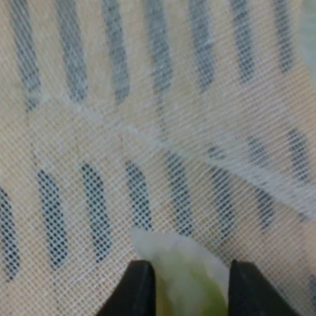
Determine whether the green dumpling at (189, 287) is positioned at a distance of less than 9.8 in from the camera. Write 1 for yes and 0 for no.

1

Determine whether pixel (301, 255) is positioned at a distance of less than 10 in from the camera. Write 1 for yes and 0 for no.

1

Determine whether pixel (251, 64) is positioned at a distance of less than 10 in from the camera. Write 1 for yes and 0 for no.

1

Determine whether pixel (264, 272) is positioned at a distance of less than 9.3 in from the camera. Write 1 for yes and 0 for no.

1

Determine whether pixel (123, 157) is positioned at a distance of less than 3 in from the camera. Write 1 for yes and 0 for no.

0

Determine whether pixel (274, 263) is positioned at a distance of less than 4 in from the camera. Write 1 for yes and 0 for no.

0

